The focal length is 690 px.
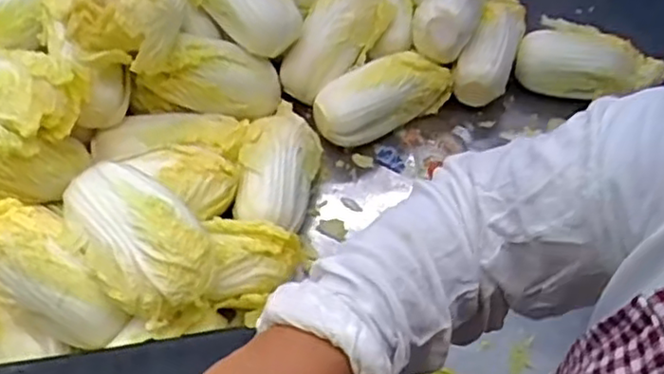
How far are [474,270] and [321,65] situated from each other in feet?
1.248

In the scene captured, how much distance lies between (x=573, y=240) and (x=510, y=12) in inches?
18.65

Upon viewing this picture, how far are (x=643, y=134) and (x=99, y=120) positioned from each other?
1.600 ft

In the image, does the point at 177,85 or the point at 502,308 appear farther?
the point at 177,85

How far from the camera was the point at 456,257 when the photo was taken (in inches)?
14.02

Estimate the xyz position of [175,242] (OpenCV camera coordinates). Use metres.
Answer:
(-0.113, 0.040, 0.498)

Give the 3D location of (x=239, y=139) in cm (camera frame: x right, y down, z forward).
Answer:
(-8.7, -4.5, 64.5)

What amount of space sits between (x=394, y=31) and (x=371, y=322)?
430 mm

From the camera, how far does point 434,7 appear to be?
2.132 feet

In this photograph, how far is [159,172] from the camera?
0.593m

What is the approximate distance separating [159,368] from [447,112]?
1.361 feet

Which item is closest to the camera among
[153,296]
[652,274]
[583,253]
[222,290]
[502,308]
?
[652,274]

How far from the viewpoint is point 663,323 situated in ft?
0.862

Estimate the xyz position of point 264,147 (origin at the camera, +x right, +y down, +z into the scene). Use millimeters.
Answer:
(-63, -36, 635)

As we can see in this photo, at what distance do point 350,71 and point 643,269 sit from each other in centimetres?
43.0

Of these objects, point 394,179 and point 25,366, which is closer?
point 25,366

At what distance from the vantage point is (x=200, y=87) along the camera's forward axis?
25.49 inches

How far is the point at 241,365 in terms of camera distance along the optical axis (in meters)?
0.300

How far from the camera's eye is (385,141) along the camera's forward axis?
0.701 metres

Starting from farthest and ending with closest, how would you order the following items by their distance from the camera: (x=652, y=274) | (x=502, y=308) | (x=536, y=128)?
(x=536, y=128) > (x=502, y=308) > (x=652, y=274)

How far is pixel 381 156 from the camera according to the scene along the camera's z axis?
0.699 m

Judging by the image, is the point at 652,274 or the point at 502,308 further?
the point at 502,308

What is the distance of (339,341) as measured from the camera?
305 mm
